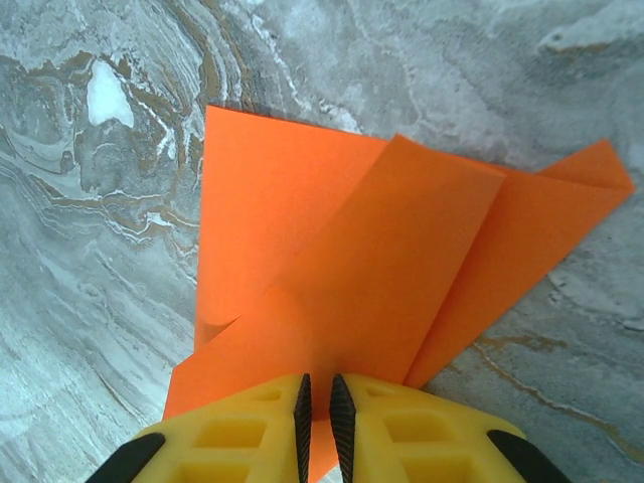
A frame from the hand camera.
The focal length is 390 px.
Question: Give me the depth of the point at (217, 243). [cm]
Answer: 10.0 cm

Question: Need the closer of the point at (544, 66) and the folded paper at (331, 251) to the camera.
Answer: the point at (544, 66)

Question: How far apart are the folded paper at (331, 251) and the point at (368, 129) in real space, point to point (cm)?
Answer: 2.5 cm

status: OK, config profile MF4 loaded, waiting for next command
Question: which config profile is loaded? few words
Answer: profile MF4

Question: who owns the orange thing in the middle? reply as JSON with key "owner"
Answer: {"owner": "can't tell from the photo"}

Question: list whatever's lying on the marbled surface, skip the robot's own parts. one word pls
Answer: paper

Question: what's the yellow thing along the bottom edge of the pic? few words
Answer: gripper fingers

